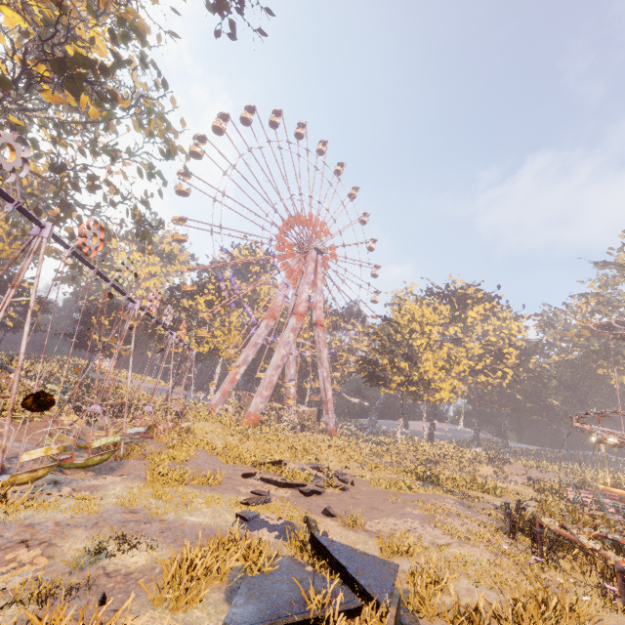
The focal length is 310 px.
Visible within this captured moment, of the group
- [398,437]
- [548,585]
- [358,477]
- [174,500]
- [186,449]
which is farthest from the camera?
[398,437]

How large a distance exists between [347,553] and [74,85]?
67.2ft

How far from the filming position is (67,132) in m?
18.3

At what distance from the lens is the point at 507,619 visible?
4660mm

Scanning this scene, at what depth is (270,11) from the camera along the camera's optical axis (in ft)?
55.8

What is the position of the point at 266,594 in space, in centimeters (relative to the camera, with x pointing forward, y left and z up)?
(479, 71, -432)

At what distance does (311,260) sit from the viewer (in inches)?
1850

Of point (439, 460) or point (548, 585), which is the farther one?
point (439, 460)

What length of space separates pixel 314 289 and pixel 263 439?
27095 mm

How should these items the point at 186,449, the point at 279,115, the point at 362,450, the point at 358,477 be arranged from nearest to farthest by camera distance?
1. the point at 186,449
2. the point at 358,477
3. the point at 362,450
4. the point at 279,115

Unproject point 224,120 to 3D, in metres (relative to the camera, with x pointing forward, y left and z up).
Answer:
(40.81, 11.54, 25.06)

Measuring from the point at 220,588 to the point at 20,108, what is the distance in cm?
2110

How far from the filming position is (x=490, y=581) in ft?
19.9

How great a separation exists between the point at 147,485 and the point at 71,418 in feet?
24.2

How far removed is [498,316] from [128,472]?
82057 millimetres

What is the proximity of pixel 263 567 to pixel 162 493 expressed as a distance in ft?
15.8

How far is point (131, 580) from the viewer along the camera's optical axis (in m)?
5.01

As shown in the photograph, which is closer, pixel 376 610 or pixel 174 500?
pixel 376 610

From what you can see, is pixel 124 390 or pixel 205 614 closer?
pixel 205 614

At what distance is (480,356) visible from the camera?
50.2 meters

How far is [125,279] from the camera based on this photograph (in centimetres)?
1226

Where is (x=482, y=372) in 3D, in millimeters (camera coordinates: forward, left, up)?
(52656, -28714, -10120)

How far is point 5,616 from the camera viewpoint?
3.60 meters
